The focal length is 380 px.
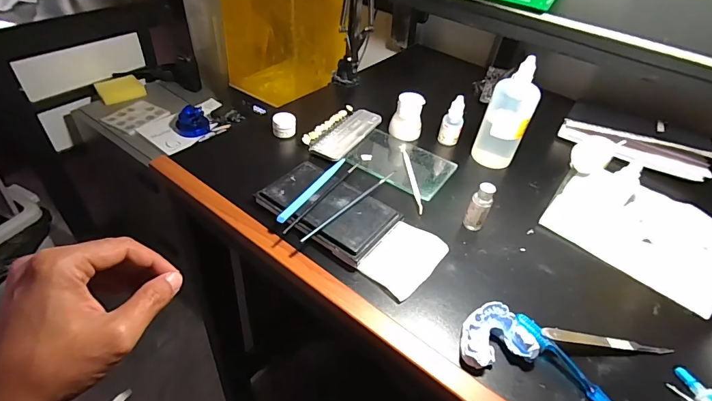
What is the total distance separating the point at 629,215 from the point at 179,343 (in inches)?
46.28

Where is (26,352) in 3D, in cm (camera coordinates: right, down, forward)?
(-18.4, 8.5, 21.3)

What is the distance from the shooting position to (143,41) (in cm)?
101.3

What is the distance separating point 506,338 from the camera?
0.35m

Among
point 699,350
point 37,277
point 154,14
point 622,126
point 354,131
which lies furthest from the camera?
point 154,14

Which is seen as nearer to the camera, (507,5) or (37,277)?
(37,277)

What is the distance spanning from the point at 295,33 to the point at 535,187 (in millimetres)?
511

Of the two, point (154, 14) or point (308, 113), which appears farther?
point (154, 14)

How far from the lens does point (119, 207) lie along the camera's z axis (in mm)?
1150

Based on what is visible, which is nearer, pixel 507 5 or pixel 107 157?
pixel 507 5

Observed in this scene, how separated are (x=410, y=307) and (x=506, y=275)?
4.84 inches

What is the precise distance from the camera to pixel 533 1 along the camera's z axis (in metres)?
0.55

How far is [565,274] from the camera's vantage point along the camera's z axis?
0.43m

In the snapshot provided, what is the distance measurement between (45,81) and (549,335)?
110.2 cm

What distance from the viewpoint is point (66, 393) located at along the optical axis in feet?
0.72

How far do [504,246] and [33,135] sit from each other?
3.517 feet

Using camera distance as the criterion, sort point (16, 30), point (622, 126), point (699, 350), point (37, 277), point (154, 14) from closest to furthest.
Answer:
point (37, 277)
point (699, 350)
point (622, 126)
point (16, 30)
point (154, 14)

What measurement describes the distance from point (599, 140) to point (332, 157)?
397 millimetres

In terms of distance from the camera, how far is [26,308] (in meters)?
0.22

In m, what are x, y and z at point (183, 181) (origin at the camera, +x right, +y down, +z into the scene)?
(-0.211, -0.024, 0.467)

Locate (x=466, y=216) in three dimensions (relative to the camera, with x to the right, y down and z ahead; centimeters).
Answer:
(13.4, 1.9, 46.6)

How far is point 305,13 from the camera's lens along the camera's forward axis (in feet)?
2.40

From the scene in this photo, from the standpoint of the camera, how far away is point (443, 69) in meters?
0.91
